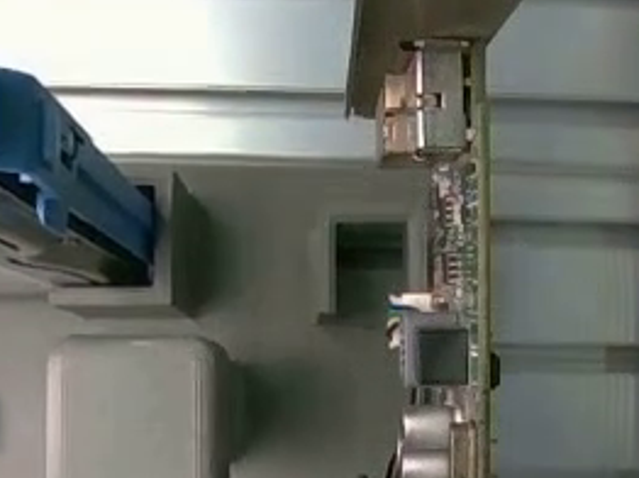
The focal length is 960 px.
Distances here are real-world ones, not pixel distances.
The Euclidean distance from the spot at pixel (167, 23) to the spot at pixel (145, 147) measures 4.1 centimeters.
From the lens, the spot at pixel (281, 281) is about 30.1 centimeters away.
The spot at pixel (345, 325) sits 29.8 centimeters from the camera.
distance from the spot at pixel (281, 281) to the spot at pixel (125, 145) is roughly 6.7 centimeters
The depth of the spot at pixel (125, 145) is 31.3 centimeters.
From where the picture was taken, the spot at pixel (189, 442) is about 15.4 centimeters away.
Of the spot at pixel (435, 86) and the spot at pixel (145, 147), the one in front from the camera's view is the spot at pixel (435, 86).
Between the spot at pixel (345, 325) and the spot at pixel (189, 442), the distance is 14.7 centimeters.
